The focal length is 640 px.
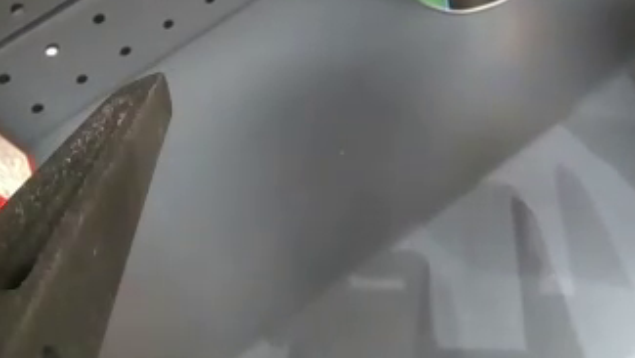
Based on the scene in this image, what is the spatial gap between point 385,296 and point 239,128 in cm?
11.2

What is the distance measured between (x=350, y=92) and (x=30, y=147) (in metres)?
0.165

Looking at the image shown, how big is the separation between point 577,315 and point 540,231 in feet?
0.116

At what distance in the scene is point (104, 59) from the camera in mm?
318

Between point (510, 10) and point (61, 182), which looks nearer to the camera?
point (61, 182)

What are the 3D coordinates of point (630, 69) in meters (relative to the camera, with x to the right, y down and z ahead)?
(0.140, -0.049, 0.272)

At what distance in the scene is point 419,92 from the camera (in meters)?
0.296

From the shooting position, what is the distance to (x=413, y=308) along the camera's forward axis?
25.1 centimetres

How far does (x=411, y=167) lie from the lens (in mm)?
280

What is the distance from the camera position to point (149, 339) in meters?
0.277

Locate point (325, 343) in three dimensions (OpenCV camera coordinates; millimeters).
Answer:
(4, 64, 255)

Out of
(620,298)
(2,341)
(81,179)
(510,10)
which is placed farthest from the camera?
(510,10)

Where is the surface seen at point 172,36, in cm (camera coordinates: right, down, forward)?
(-7.1, -7.2, 32.4)

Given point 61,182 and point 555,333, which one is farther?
point 555,333

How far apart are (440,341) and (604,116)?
0.390 ft

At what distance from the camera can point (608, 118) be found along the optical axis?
0.264 metres

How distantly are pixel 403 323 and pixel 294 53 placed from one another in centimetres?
14.7

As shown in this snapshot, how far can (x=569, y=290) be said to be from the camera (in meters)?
0.237

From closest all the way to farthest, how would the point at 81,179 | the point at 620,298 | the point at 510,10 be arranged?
the point at 81,179, the point at 620,298, the point at 510,10

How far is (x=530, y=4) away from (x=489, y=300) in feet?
0.491

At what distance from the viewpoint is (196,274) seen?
0.937ft

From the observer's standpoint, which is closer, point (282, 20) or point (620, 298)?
point (620, 298)

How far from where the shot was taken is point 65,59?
308 millimetres
